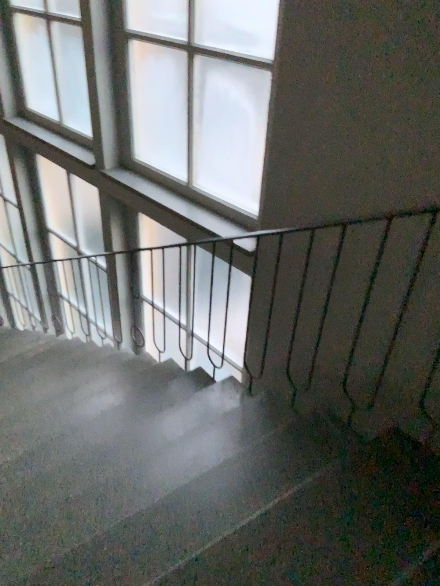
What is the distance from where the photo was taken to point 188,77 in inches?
114

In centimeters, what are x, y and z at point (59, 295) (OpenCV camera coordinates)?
(-153, 8, 471)

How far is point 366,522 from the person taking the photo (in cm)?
144

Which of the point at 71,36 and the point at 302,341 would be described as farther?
the point at 71,36

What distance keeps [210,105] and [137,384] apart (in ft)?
5.66

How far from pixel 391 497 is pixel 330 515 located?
22cm

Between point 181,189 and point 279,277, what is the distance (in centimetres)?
110

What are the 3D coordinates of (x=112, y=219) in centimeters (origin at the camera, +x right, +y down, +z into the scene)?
(-86, -54, 395)

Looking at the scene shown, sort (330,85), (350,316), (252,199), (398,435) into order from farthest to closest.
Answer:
(252,199) → (350,316) → (330,85) → (398,435)

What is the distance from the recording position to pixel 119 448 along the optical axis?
2.20 metres

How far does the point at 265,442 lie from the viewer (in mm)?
1904

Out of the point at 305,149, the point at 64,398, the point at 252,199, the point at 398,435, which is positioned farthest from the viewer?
the point at 64,398

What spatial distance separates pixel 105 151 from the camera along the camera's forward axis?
356cm

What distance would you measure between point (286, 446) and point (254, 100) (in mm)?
1743

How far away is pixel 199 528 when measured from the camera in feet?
5.14

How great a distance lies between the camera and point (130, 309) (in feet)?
11.7

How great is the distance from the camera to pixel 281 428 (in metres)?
2.00

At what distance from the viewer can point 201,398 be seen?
8.27 feet

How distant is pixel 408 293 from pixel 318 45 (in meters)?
1.04

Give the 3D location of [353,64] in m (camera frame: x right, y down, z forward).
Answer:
(0.51, -0.85, 1.87)

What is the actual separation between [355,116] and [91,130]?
225 cm

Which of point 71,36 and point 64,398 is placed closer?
point 64,398
